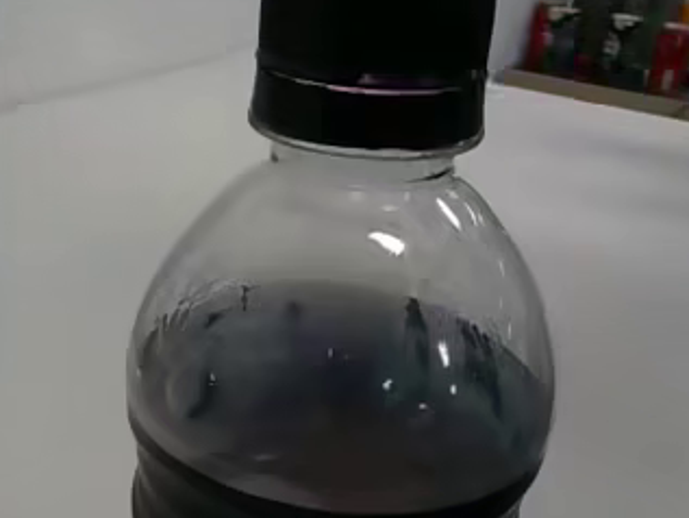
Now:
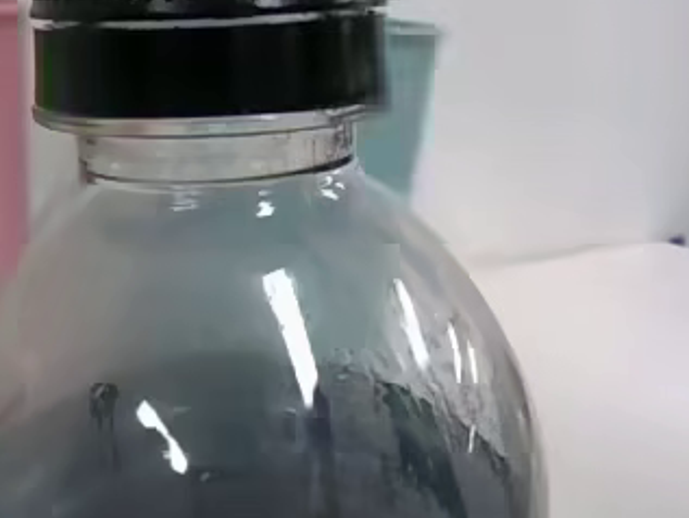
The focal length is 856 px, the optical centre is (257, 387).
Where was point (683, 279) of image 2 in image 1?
hidden
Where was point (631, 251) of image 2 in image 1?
hidden
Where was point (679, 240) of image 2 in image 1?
hidden
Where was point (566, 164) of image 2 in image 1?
out of view
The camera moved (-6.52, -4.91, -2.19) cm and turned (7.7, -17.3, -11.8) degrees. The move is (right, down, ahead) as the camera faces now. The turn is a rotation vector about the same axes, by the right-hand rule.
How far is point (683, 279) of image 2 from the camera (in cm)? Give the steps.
Same point in image 1: hidden, so can't triangulate
Depth ≈ 84.8 cm
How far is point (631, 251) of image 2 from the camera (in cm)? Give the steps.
Same point in image 1: hidden, so can't triangulate
Depth ≈ 92.6 cm
